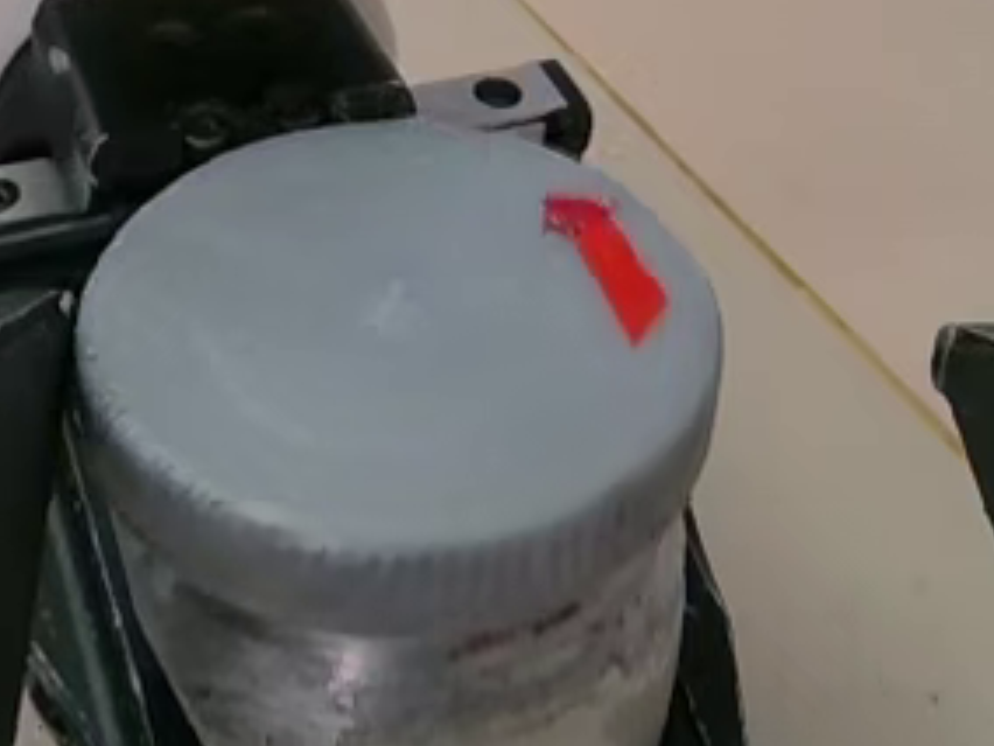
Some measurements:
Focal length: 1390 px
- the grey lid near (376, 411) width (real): 0.044 m
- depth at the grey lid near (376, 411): 0.092 m
